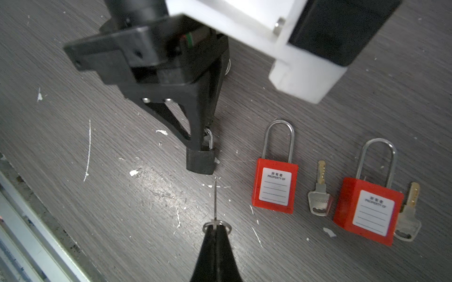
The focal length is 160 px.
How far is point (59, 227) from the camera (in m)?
0.217
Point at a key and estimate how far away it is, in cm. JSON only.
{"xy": [319, 198], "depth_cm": 16.5}
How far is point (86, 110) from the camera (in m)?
0.223
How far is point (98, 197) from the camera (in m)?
0.207
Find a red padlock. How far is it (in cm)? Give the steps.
Location: (275, 178)
Opposite edges: (271, 209), (284, 120)
Apparent size = sqrt((284 - 271)^2 + (209 - 120)^2) = 90 px
Actual size: about 9.0 cm
Depth = focal length * actual size / apparent size = 160 * 9.0 / 90 = 16.0 cm
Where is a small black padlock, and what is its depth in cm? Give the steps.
Location: (200, 159)
Opposite edges: (186, 151), (214, 151)
Apparent size = 214 - 186 = 28 px
Actual size: about 3.1 cm
Depth = focal length * actual size / apparent size = 160 * 3.1 / 28 = 17.7 cm
